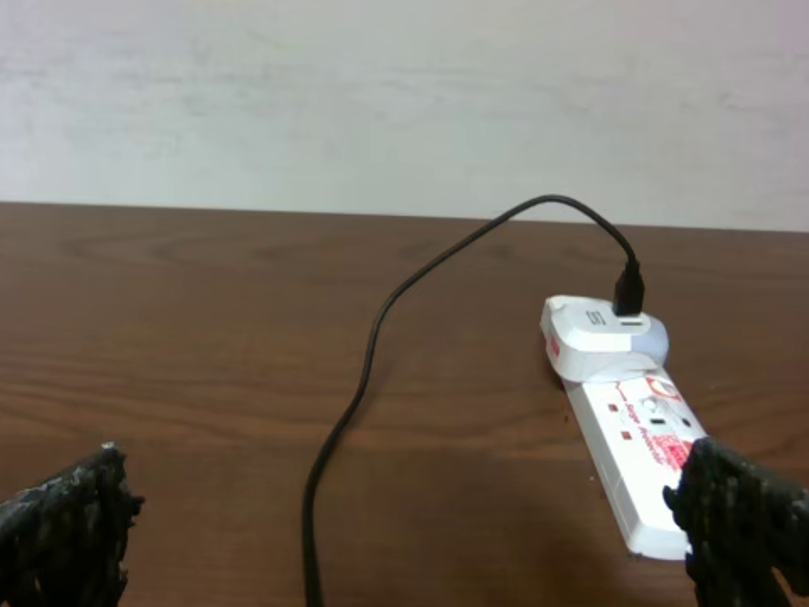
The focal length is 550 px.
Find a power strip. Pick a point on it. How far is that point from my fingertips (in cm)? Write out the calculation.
Where the fingertips would meet: pixel (391, 501), depth ≈ 9.5 cm
Power strip: pixel (639, 424), depth ≈ 30.2 cm
Ahead = object depth − fingertip depth = 30.2 − 9.5 = 20.7 cm
Right of the fingertips ≈ 13.7 cm
Down from the fingertips ≈ 3.3 cm
Straight-line distance = √(ahead² + right² + down²) = √(20.7² + 13.7² + 3.3²) = 25.0 cm
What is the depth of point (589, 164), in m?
0.582
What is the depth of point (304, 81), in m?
0.544
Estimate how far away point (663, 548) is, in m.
0.256
